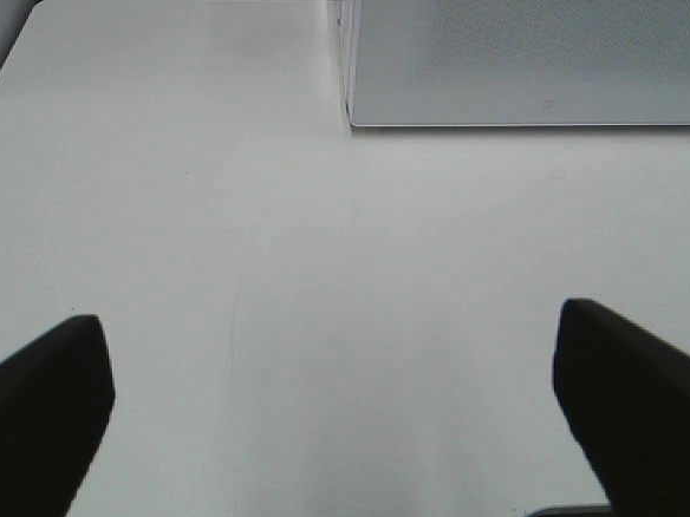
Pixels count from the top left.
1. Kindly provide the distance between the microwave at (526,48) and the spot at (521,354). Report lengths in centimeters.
24.6
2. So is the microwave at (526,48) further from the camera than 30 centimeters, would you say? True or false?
true
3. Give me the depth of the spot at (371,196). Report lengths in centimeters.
48.6
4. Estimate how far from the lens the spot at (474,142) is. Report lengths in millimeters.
531
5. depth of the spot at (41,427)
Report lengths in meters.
0.094
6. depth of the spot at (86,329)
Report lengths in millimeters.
108
